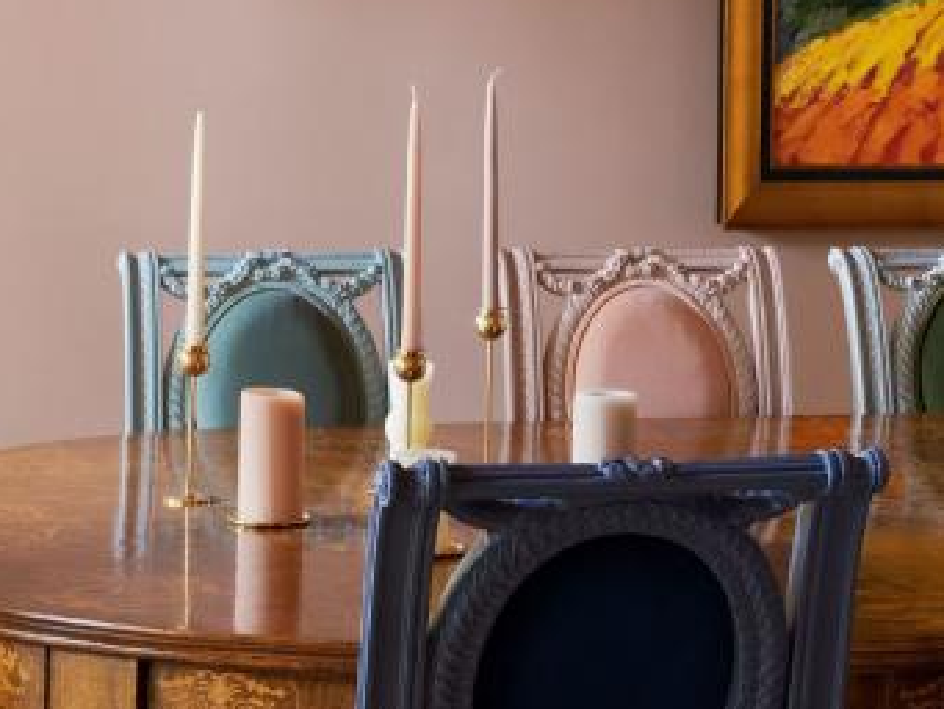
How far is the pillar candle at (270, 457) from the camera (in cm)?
312.1
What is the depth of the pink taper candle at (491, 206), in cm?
320.1
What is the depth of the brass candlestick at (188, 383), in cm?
331.6
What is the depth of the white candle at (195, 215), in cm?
312.1
